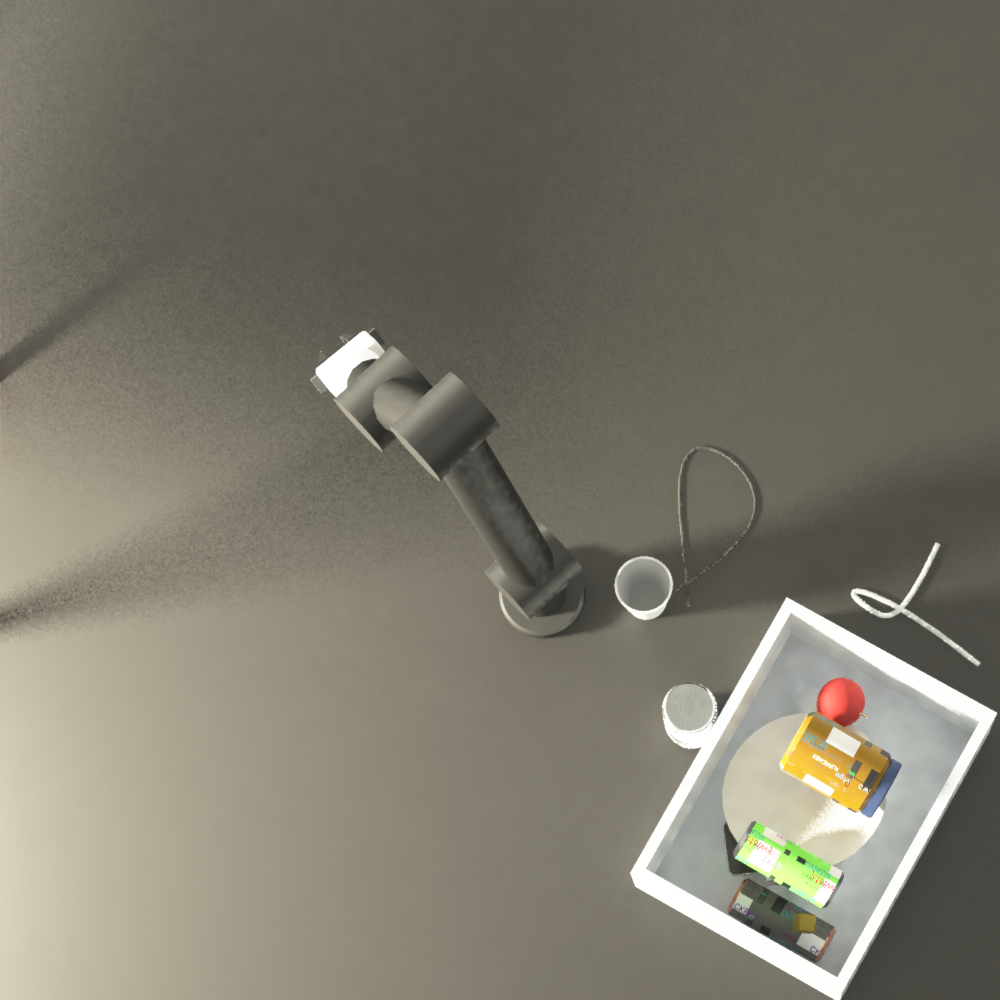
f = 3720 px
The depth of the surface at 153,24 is 5.1 m.
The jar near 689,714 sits 4.7 m from the camera.
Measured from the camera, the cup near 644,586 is 4.9 m away.
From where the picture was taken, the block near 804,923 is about 4.7 m away.
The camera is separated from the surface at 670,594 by 4.8 m.
